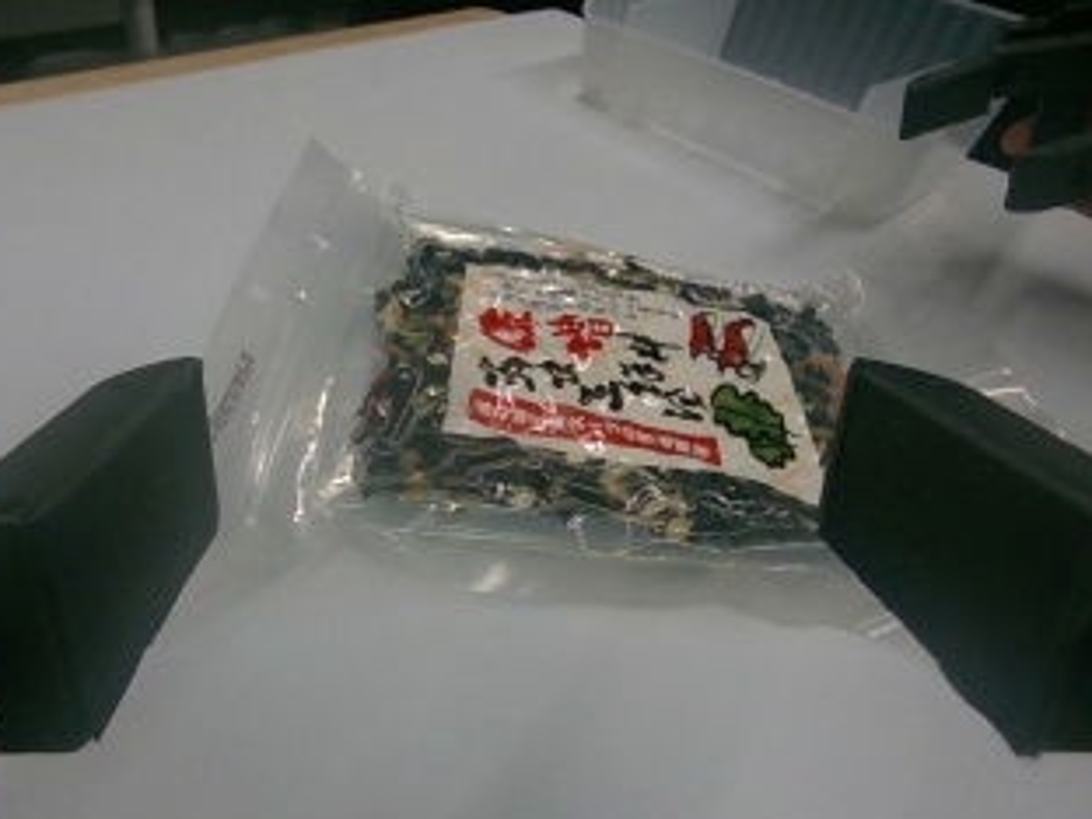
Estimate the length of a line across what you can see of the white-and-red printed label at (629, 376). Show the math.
Actual span ~ 11.9 cm
Edges: (456, 343), (800, 410)
Apparent span = sqrt((800 - 456)**2 + (410 - 343)**2) = 350 px
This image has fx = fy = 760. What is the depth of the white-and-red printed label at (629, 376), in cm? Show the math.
Distance = focal length * actual span / apparent span = 760 * 11.9 / 350 = 25.8 cm
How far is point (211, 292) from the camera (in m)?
0.284
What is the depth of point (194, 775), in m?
0.157
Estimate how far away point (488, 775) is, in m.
0.166
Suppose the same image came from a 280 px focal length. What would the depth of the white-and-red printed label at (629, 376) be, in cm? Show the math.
Distance = focal length * actual span / apparent span = 280 * 11.9 / 350 = 9.5 cm
